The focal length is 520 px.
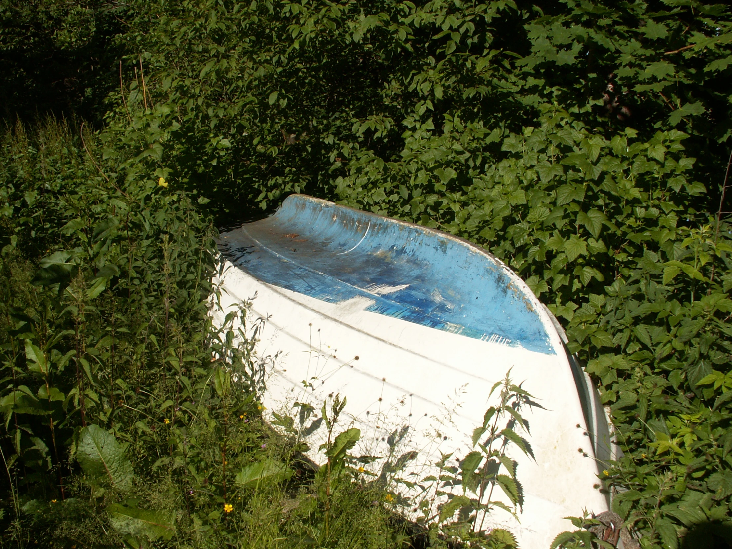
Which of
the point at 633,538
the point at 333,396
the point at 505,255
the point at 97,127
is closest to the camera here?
the point at 633,538

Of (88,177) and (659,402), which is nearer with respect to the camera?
(659,402)

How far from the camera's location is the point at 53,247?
3.86 metres

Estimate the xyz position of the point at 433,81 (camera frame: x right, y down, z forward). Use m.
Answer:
(0.59, -1.67, 4.55)

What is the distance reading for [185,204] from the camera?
10.5 feet

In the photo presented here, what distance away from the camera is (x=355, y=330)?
98.9 inches

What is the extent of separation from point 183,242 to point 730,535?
274cm

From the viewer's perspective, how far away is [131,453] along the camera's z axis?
2182mm

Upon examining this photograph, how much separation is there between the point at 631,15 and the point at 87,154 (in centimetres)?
489

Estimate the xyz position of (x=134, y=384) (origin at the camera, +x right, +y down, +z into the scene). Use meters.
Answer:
(-1.10, 0.52, 2.49)

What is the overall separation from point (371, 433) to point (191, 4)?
419 centimetres

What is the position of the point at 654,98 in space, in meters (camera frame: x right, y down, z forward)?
(2.18, -1.33, 3.97)

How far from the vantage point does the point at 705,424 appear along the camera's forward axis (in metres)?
1.95

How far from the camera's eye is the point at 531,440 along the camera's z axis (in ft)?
6.58

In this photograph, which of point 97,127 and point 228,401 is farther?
point 97,127

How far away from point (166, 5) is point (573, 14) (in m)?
3.72

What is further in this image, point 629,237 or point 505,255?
point 505,255

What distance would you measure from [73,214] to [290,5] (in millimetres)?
2319

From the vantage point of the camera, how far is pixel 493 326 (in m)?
2.43

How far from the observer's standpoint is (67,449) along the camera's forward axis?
2135 millimetres

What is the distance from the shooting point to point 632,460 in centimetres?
201

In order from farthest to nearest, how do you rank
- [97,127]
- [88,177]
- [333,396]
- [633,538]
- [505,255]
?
[97,127]
[88,177]
[505,255]
[333,396]
[633,538]

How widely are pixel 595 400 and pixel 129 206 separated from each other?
111 inches
